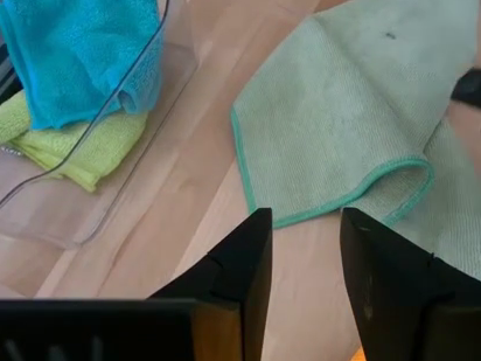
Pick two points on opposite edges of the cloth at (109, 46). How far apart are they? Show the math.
True size ≈ 13.1 cm
Edge pixels: (14, 65), (162, 37)
Size in pixels = sqrt((162 - 14)^2 + (65 - 37)^2) = 151 px
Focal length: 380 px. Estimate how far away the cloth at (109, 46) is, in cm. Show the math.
Distance = focal length * true size / size in pixels = 380 * 13.1 / 151 = 33.0 cm
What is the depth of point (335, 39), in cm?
36.0
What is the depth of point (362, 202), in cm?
28.5
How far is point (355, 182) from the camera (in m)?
0.291
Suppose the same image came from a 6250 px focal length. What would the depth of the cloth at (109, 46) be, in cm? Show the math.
Distance = focal length * true size / size in pixels = 6250 * 13.1 / 151 = 542.2 cm
